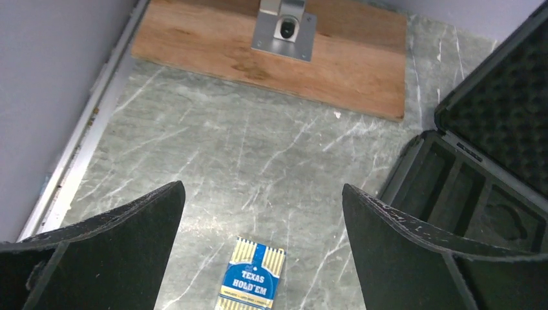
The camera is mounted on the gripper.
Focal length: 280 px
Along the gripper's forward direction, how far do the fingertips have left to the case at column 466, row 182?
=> 6.0 inches
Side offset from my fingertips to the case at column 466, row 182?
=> 11.6 inches to the right
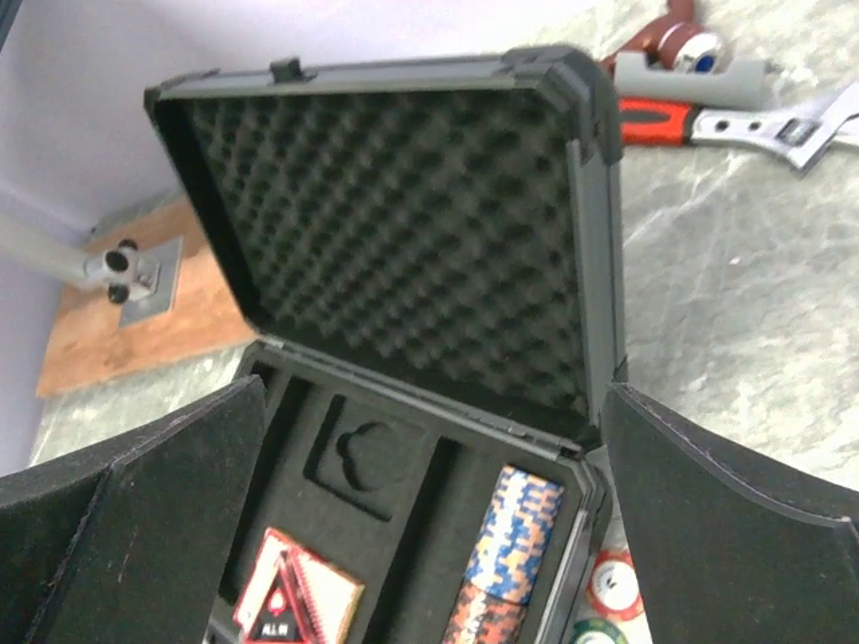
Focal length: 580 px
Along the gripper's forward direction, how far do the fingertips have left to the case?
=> 7.4 inches
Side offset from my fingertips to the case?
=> 0.9 inches to the left
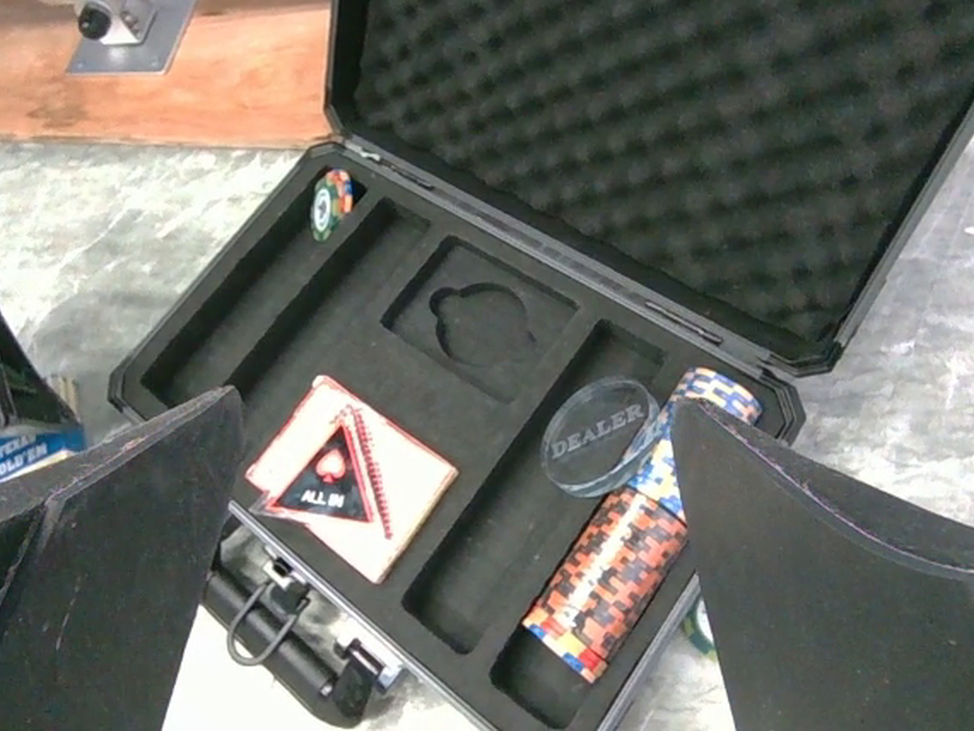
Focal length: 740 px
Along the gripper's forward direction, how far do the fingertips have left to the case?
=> 9.2 inches
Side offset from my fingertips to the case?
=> 3.6 inches to the right
